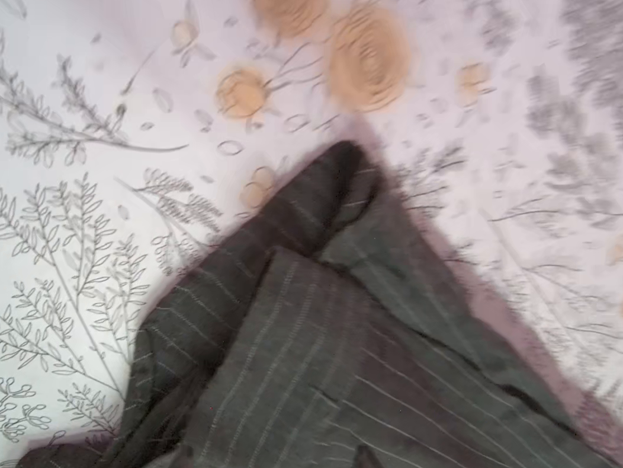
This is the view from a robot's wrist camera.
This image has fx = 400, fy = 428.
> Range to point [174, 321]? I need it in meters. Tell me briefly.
The depth is 0.166 m.
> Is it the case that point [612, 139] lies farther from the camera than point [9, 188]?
yep
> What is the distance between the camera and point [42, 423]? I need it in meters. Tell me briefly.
Estimated at 0.169 m.
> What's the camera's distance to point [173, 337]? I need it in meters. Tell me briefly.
It's roughly 0.168 m from the lens.
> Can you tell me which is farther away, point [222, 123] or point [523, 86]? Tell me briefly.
Point [523, 86] lies farther out.
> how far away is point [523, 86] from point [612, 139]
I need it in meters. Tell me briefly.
It's about 0.067 m.
